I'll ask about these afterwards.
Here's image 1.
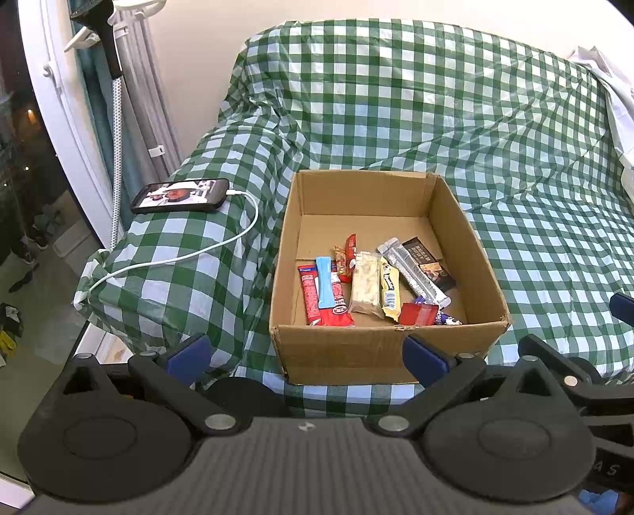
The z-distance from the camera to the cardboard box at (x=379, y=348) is 0.302 m.
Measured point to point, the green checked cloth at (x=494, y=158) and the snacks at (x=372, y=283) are 0.562 m apart.
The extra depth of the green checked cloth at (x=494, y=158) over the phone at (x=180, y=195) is 0.231 m.
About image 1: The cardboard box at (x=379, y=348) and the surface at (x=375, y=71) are 0.671 m apart.
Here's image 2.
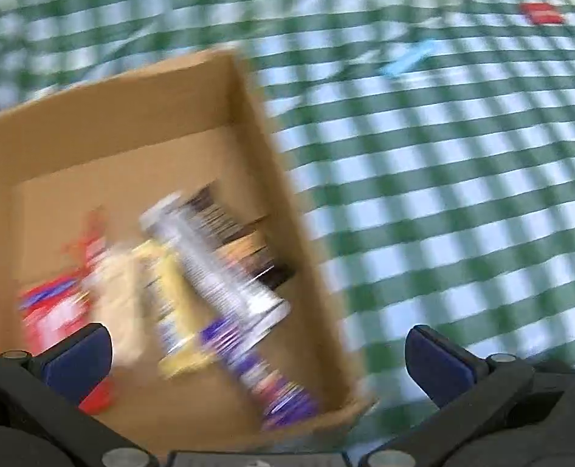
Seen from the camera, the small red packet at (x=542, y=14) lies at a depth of 0.584 m.
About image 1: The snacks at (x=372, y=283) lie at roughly 0.415 m from the camera.
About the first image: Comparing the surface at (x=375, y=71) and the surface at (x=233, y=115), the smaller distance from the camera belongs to the surface at (x=375, y=71).
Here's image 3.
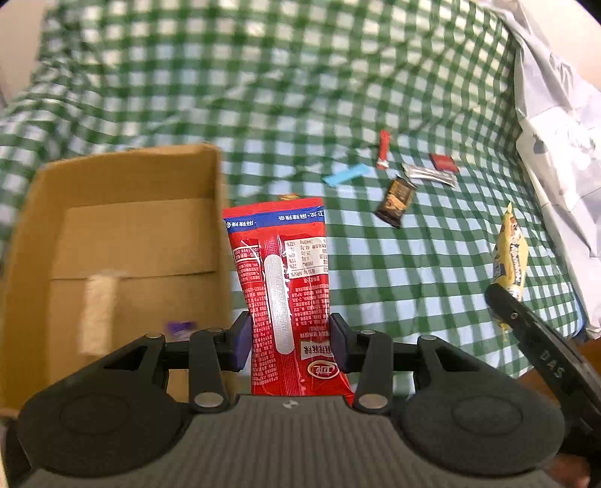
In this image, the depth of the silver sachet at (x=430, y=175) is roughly 0.554 m.
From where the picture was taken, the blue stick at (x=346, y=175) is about 0.508 m away.
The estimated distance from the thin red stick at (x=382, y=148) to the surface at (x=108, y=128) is 0.588 m.
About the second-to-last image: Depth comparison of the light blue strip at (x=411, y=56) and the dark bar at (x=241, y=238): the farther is the light blue strip.
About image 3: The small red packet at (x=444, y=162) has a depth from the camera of 0.589 m.
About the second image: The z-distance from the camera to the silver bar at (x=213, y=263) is 0.361 m.
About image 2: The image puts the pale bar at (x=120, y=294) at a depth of 0.348 m.
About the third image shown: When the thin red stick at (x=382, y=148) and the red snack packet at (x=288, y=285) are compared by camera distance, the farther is the thin red stick.
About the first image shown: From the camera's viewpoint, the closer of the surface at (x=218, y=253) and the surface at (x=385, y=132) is the surface at (x=218, y=253).
